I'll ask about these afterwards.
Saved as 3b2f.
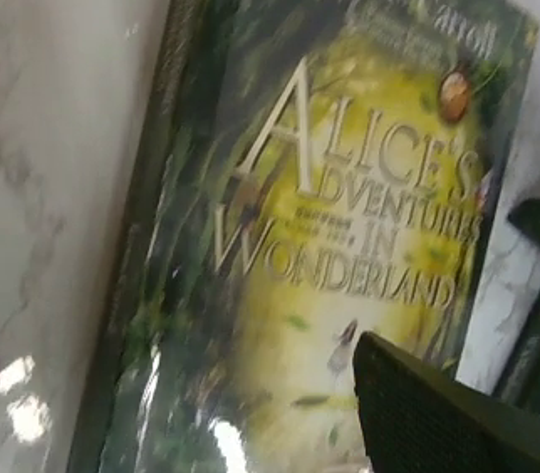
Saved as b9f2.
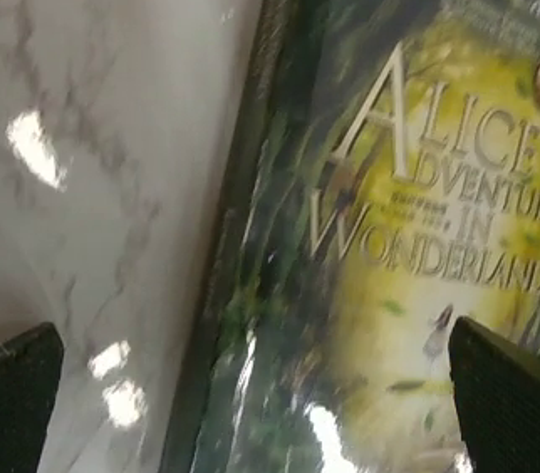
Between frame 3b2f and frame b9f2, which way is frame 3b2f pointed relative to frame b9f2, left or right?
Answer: right
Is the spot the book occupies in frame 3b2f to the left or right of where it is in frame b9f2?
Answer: left
